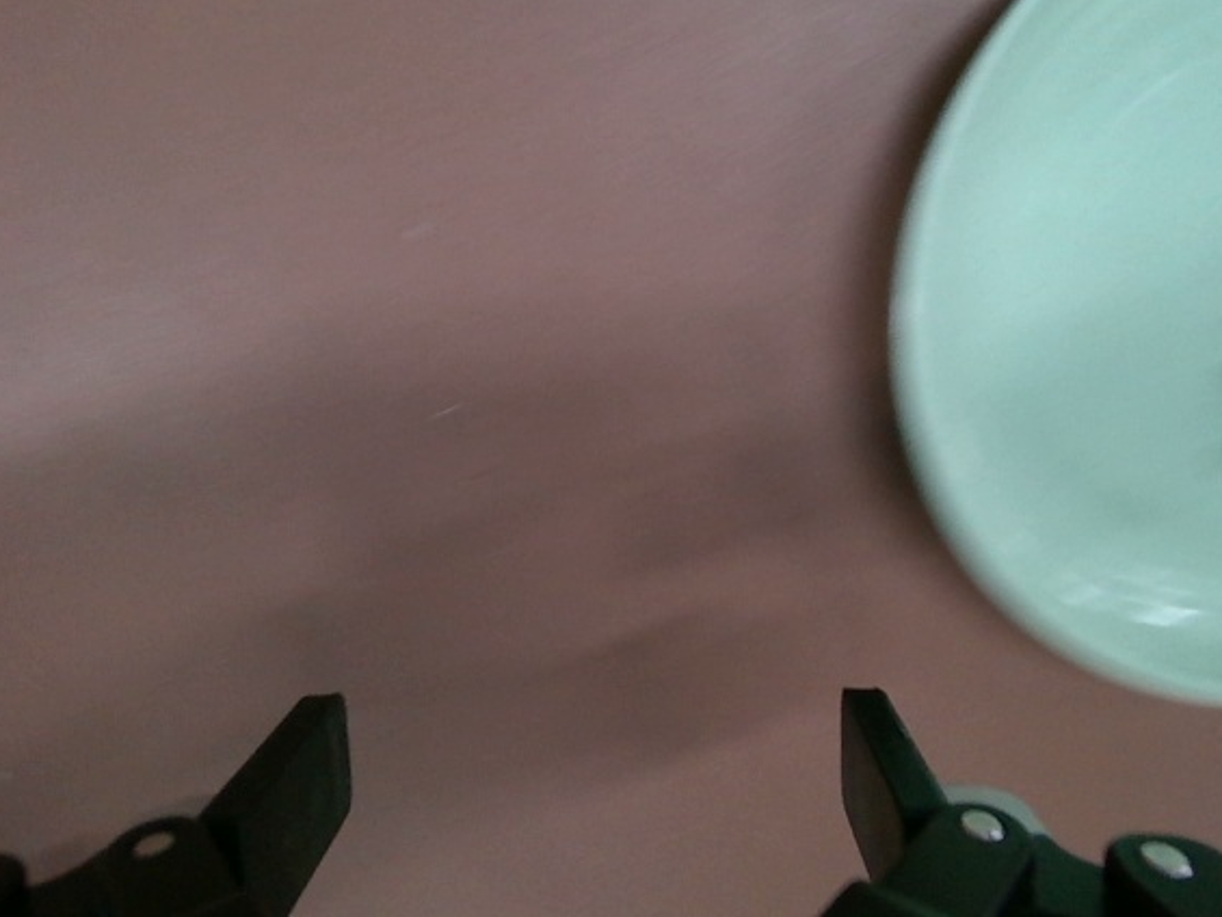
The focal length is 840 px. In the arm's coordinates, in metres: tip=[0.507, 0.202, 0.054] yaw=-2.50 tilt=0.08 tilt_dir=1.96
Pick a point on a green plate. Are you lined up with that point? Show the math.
Green plate: at (1123, 213)
Where the gripper would land: (610, 584)
Error right in the picture ≈ 0.126 m
Error up in the picture ≈ 0.095 m
Picture right, in the arm's axes = (cos(yaw), sin(yaw)) = (cos(-2.50), sin(-2.50)) = (-0.801, -0.598)
Picture up, in the arm's axes = (-sin(yaw), cos(yaw)) = (0.598, -0.801)
Move = error right × picture right + error up × picture up = 0.126 × (-0.801, -0.598) + 0.095 × (0.598, -0.801) = (-0.044, -0.151) m
New position = tip + move = (0.507, 0.202) + (-0.044, -0.151) = (0.463, 0.051) m
Length of the move = √((-0.044)² + (-0.151)²) = 0.157 m
Lined up (within 0.02 m)? 0.157 ≥ 0.02, so no
